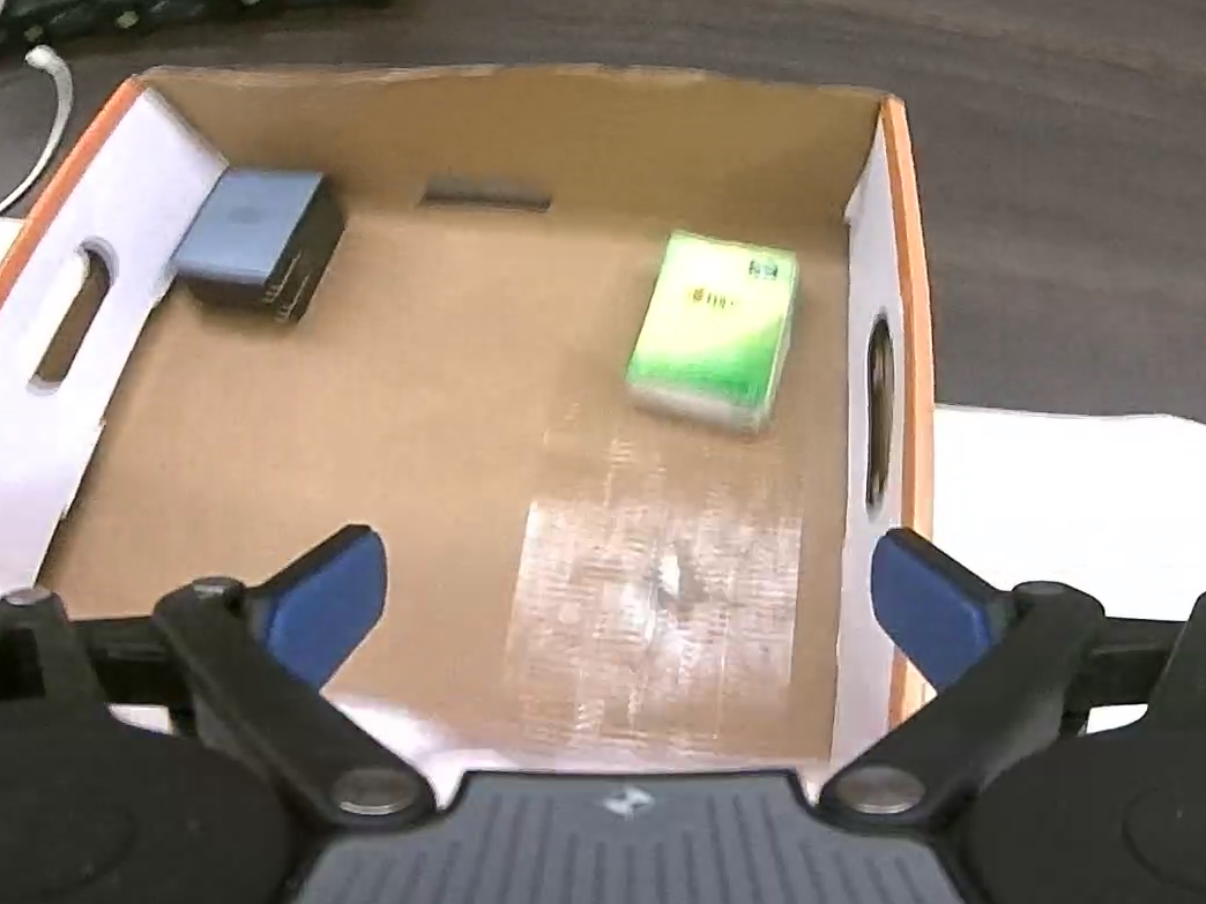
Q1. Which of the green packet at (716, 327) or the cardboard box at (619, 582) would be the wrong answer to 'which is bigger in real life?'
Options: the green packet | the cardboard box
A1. the green packet

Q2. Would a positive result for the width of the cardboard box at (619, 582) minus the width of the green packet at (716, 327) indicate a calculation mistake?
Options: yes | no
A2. no

